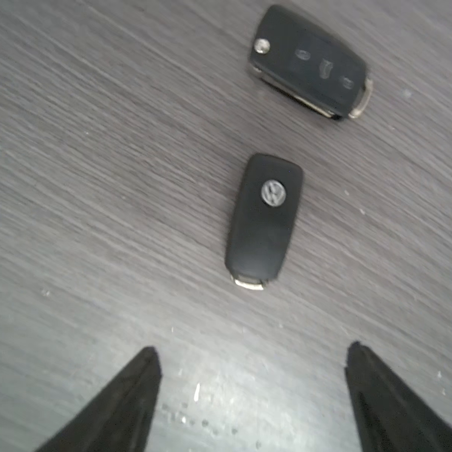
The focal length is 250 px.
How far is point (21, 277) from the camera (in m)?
0.135
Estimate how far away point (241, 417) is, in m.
0.154
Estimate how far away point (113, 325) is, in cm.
14.2
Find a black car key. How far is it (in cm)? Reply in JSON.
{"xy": [267, 200], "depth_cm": 12.9}
